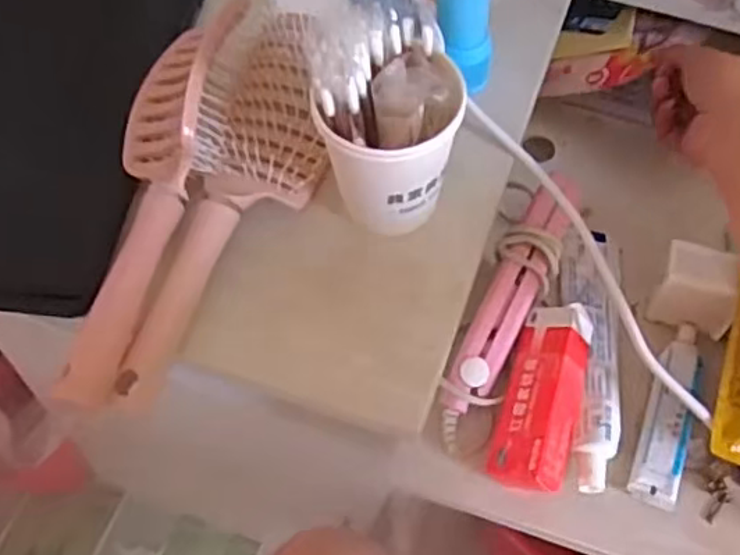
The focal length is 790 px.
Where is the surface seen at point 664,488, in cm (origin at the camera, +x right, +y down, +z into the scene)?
(17.2, 12.3, 45.6)

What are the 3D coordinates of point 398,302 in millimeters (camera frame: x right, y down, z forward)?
(15, 13, 415)

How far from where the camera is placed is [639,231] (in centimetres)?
53.7

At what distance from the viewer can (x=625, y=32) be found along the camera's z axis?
55.8 cm

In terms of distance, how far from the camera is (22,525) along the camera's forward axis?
1.098 metres

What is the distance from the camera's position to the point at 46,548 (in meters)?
1.078

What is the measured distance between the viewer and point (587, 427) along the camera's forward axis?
45.8cm

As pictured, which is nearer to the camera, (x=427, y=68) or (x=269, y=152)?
(x=427, y=68)

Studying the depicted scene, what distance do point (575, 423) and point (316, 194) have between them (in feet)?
0.658

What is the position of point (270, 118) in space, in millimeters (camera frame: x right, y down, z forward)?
(-54, -87, 436)

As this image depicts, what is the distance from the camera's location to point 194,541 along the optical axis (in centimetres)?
106.3

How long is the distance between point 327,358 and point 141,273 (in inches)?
3.88

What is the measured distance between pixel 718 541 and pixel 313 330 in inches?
10.30

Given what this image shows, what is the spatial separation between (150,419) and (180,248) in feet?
2.485

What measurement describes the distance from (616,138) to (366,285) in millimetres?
279

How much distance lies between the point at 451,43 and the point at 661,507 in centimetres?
29.8

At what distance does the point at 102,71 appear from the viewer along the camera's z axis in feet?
1.865

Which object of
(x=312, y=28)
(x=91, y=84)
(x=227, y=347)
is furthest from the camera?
(x=91, y=84)

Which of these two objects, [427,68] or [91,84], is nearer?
[427,68]

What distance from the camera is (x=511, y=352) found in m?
0.476

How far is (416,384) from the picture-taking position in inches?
15.45

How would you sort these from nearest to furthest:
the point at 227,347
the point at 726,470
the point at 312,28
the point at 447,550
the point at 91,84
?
the point at 312,28
the point at 227,347
the point at 726,470
the point at 91,84
the point at 447,550

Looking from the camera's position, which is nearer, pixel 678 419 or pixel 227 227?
pixel 227 227
